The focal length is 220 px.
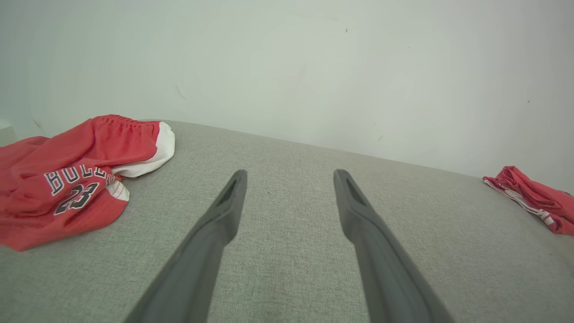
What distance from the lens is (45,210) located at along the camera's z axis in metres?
0.175

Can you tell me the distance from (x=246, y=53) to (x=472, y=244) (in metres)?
0.547

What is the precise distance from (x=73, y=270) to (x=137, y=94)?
528 millimetres

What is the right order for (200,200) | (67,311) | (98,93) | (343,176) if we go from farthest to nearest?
(98,93) > (200,200) > (67,311) > (343,176)

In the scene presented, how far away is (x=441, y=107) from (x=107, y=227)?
71.5 centimetres

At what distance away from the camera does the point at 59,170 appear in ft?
0.620

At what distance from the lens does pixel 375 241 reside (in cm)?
6.6

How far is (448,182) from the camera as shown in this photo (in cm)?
40.2

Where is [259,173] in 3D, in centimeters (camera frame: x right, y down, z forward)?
(-3.5, 2.4, 30.4)

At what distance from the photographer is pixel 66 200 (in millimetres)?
188

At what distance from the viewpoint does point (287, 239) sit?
0.215 metres

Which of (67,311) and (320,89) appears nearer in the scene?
(67,311)

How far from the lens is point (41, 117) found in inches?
23.36

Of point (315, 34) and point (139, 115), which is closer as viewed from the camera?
point (315, 34)

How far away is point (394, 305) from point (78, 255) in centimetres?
23.2

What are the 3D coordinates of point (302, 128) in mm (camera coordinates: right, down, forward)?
(46, -77, 600)

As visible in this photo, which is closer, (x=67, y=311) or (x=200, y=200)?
(x=67, y=311)

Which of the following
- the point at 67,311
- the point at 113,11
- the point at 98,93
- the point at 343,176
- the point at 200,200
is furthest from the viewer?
the point at 98,93

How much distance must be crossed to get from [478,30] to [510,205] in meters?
0.413

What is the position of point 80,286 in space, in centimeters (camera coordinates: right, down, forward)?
(-15.0, 9.6, 15.2)

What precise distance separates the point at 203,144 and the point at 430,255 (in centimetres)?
33.8

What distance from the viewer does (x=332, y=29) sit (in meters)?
0.500

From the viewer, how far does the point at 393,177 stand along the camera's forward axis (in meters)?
0.368
